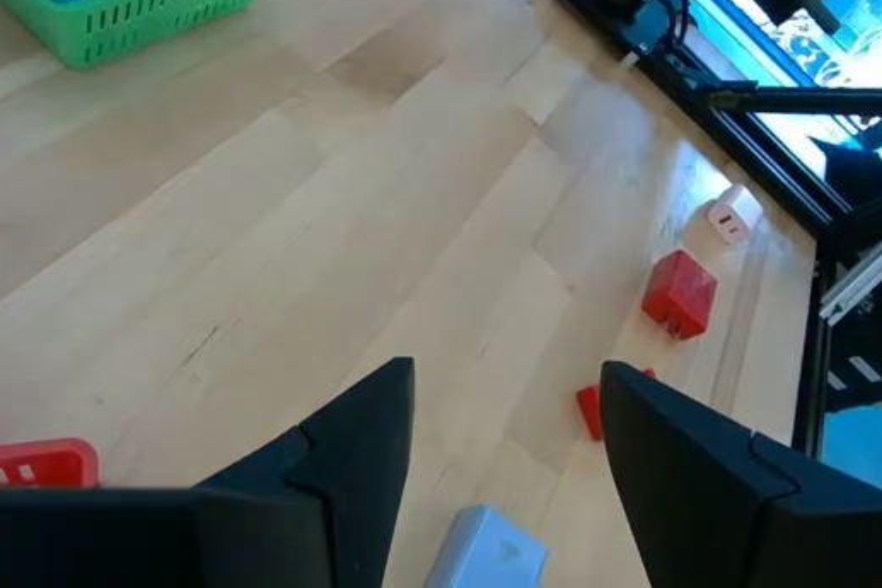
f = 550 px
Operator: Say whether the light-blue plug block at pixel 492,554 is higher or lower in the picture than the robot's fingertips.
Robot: Lower
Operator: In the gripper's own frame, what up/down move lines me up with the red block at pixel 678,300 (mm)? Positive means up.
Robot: -95
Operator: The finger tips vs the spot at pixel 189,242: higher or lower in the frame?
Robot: Lower
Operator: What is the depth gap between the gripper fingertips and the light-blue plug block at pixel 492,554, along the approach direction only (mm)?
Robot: 111
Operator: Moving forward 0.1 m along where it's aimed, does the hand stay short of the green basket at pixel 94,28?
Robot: Yes
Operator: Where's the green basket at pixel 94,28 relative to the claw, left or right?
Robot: left
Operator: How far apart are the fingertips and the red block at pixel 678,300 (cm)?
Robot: 34
